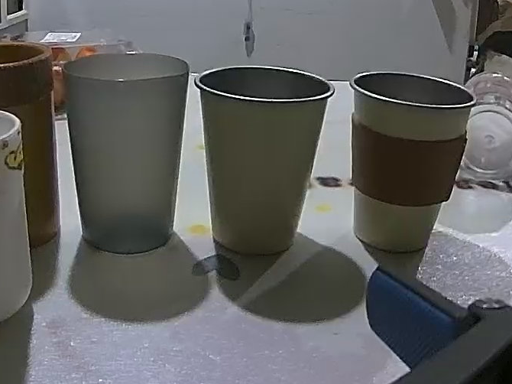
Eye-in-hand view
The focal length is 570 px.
To keep a tool well away from the grey tumbler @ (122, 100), on which side of the brown-sleeved cup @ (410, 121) should it wait, right or left in the image?

Right

Which way, right or left in the camera's view, would the grey tumbler move if kicked on the side turned away from the brown-sleeved cup?

Right

